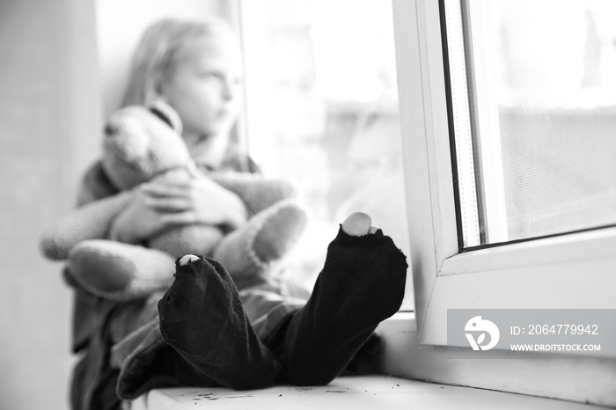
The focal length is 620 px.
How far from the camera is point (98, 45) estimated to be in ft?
4.12

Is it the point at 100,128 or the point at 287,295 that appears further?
the point at 100,128

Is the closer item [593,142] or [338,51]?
[593,142]

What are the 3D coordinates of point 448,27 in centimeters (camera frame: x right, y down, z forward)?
(14, -17, 61)

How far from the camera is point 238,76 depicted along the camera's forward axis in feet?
3.62

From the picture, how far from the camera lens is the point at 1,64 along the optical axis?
1.51 metres

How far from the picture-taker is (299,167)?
137cm

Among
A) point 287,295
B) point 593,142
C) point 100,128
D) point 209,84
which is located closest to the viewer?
point 593,142

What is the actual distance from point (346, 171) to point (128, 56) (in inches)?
20.0

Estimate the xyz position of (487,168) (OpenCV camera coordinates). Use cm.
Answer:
(17, -3, 58)

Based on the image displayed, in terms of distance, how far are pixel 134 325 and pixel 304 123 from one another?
0.69 metres

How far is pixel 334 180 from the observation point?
1326 millimetres

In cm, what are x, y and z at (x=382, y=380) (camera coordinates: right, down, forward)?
(8, 19, 68)

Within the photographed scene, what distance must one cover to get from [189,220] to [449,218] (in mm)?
410

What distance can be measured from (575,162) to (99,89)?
1068 mm

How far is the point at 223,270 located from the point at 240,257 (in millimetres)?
255

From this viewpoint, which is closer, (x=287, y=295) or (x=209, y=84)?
(x=287, y=295)

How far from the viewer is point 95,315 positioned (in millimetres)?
979

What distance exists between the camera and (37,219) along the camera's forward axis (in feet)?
4.85

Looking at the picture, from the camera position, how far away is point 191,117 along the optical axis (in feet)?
3.54

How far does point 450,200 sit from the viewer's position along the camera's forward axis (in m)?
0.60

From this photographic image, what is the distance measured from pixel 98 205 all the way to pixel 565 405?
74 cm

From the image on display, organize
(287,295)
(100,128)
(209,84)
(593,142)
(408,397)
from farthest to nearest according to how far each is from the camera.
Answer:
(100,128)
(209,84)
(287,295)
(408,397)
(593,142)
